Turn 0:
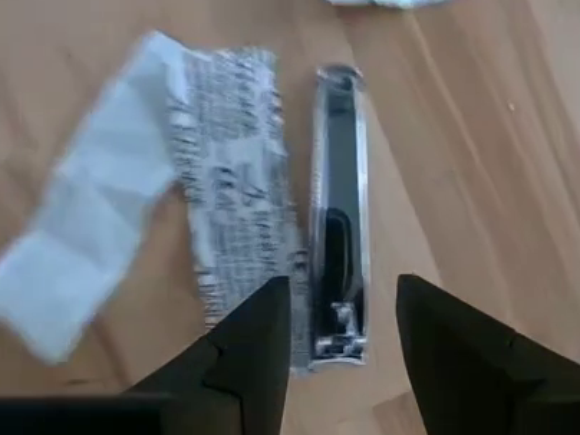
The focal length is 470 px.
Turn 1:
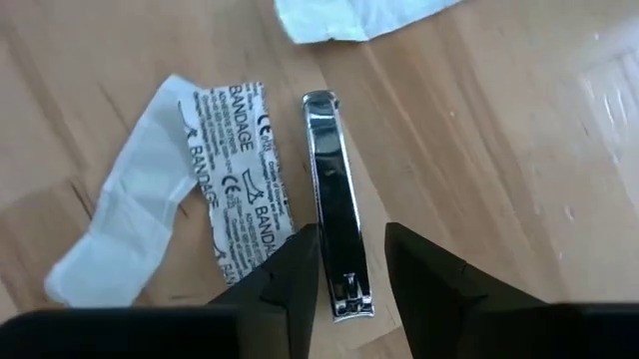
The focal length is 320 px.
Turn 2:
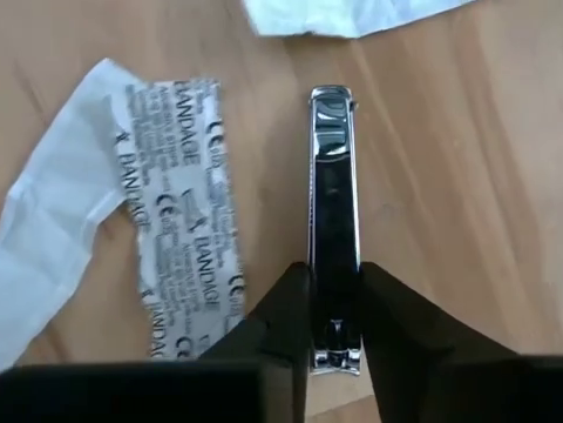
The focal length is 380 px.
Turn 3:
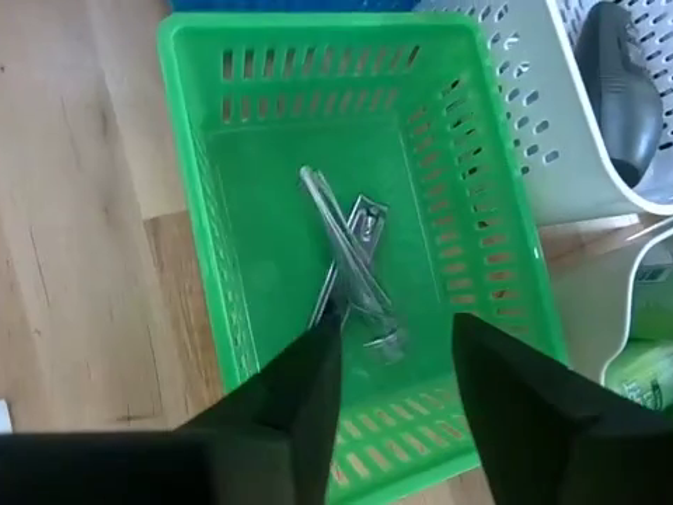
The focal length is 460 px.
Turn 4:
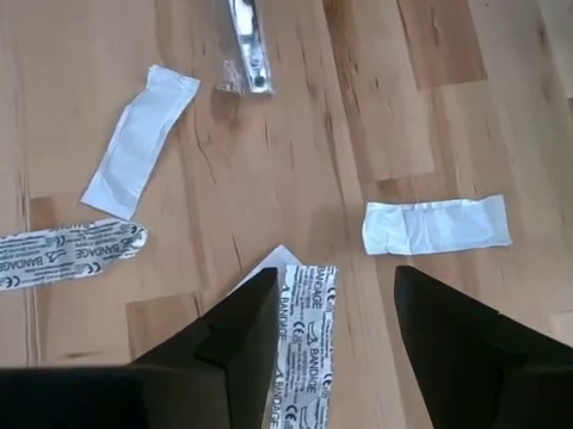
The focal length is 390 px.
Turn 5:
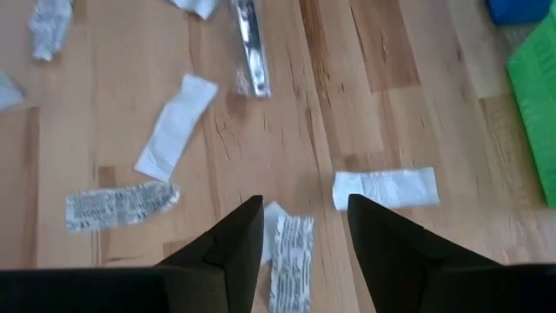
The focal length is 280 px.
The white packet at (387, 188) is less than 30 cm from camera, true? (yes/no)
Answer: yes
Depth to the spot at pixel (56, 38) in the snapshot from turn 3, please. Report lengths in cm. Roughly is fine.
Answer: 18 cm
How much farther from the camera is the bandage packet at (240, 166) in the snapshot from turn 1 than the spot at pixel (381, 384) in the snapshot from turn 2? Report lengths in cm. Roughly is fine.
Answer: 3 cm
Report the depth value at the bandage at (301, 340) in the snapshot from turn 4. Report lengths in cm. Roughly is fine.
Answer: 20 cm
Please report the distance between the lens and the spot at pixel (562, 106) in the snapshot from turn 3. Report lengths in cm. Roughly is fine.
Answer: 14 cm
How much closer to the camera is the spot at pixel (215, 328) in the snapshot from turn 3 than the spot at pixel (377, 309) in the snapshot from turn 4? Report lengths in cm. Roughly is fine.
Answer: 8 cm
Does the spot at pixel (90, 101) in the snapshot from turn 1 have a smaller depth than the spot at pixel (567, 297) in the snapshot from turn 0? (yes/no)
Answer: yes
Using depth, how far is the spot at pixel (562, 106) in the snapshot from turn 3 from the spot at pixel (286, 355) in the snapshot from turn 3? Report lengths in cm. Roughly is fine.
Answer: 12 cm
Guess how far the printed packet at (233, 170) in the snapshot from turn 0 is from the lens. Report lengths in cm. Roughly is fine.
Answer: 12 cm
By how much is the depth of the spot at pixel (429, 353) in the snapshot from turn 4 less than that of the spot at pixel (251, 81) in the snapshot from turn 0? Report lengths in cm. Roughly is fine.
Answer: 4 cm
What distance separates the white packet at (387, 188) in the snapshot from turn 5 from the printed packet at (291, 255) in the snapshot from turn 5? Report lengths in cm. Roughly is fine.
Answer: 9 cm
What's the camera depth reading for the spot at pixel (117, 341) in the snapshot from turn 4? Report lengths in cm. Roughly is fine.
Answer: 20 cm
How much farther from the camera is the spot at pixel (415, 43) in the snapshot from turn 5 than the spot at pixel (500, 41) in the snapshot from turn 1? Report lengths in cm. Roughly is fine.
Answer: 12 cm
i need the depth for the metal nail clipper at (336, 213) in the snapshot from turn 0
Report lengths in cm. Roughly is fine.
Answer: 12 cm
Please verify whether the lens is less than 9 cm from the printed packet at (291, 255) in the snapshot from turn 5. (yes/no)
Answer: no
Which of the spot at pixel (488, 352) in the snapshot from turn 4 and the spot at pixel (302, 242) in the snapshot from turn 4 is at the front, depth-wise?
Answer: the spot at pixel (488, 352) in the snapshot from turn 4
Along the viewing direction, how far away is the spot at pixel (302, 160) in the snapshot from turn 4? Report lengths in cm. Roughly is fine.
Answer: 21 cm
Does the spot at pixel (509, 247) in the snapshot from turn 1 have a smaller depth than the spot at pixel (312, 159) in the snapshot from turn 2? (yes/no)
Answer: no
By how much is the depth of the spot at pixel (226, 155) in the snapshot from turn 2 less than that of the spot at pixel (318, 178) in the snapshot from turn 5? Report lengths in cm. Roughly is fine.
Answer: 11 cm
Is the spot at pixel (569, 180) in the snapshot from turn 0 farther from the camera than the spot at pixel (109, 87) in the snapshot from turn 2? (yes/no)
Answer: yes
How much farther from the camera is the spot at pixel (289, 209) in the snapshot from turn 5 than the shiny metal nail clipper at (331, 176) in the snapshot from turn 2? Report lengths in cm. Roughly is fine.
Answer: 11 cm
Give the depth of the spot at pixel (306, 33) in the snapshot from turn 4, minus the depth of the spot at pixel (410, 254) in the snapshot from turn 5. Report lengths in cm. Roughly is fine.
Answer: 16 cm
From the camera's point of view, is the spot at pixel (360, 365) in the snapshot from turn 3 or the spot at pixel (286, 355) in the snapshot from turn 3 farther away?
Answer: the spot at pixel (360, 365) in the snapshot from turn 3
